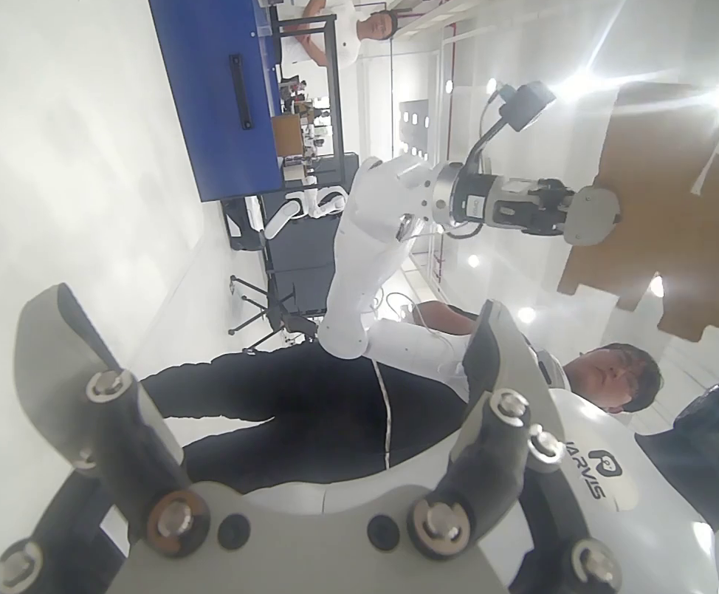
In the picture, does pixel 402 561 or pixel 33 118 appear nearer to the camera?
pixel 402 561

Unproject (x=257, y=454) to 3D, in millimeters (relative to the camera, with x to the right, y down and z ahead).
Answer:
(-260, 404, 880)

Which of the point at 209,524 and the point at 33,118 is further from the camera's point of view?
the point at 33,118

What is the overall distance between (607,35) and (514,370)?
649.5 cm

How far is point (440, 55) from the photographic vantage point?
6629 millimetres

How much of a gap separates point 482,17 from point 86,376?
7.966 meters

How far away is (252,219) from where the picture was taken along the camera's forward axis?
10.987 ft

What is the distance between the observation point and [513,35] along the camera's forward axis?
5661 mm

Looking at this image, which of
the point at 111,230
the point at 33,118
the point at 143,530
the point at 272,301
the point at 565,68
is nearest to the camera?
the point at 143,530

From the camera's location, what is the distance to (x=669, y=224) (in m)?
0.337

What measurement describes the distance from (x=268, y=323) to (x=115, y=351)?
12.172 ft

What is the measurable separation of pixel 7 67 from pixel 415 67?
7.888m

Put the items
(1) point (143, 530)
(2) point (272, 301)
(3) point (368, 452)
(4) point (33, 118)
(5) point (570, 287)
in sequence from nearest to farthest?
(1) point (143, 530) → (4) point (33, 118) → (5) point (570, 287) → (3) point (368, 452) → (2) point (272, 301)

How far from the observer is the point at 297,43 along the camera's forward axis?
7.693 feet

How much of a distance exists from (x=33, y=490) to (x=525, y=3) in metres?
7.521

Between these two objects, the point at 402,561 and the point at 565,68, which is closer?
the point at 402,561

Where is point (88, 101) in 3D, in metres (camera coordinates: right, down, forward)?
(-0.271, -0.197, 0.307)

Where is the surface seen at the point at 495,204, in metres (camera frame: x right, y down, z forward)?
(0.148, -0.101, 0.402)

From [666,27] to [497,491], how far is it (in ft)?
20.593

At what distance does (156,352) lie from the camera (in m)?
1.679

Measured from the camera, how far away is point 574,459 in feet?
1.382

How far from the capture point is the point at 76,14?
11.52 inches

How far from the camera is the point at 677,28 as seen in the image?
4.011m
